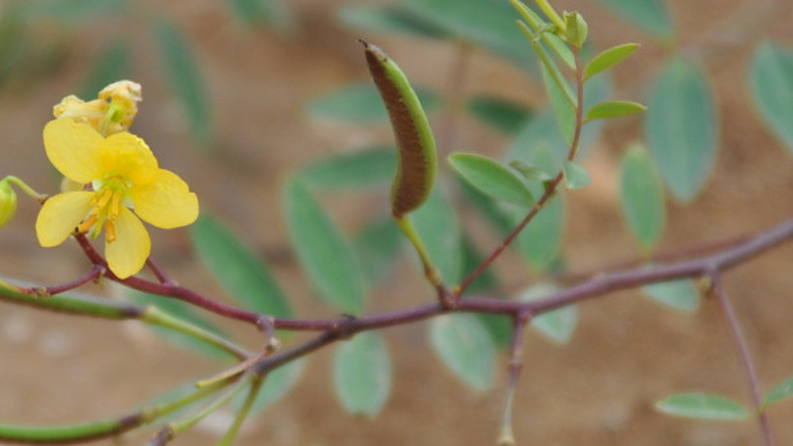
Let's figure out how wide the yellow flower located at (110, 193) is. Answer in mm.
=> 19 mm.
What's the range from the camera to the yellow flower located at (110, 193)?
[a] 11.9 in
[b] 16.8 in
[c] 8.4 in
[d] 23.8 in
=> [c] 8.4 in
